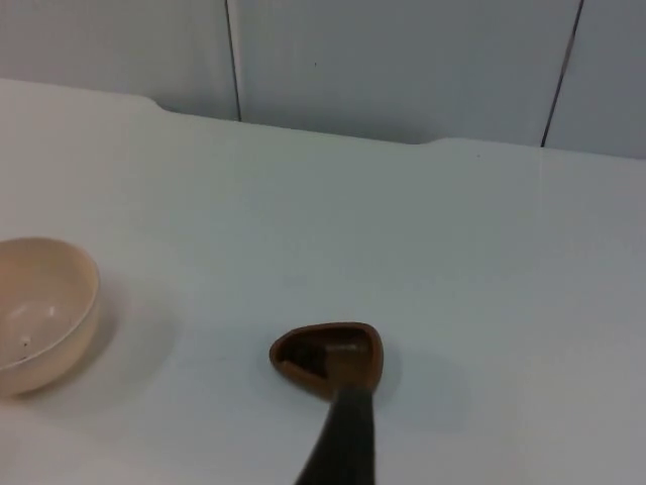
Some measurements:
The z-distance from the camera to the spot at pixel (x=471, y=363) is 20.7 inches.
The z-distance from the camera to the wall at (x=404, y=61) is 28.9 inches.
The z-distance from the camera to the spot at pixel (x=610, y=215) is 26.3 inches.
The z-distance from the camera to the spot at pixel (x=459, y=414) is 19.2 inches.
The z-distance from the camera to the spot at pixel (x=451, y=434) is 18.7 inches.
